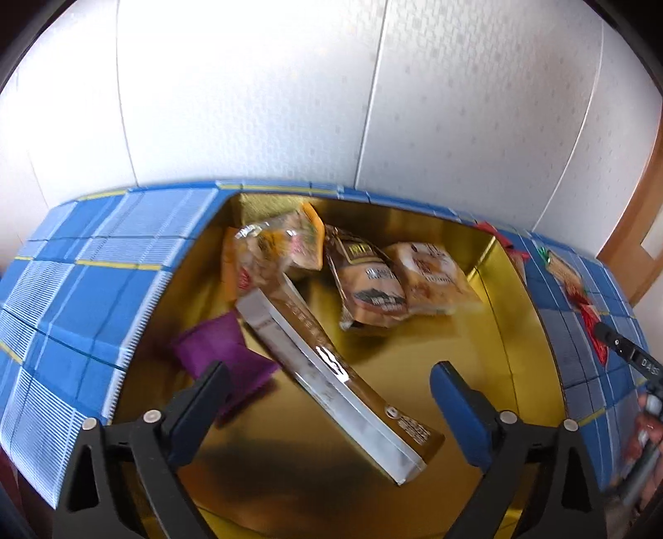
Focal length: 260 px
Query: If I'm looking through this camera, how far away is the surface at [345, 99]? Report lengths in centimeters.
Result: It's 27.5 cm away.
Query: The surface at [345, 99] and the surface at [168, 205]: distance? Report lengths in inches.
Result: Around 11.2 in.
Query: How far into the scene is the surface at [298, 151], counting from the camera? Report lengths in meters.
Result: The surface at [298, 151] sits about 0.334 m away.
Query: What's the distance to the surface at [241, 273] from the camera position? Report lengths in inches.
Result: Approximately 7.5 in.
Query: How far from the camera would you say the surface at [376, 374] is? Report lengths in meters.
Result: I'd say 0.179 m.
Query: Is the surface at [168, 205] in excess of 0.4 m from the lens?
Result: No.
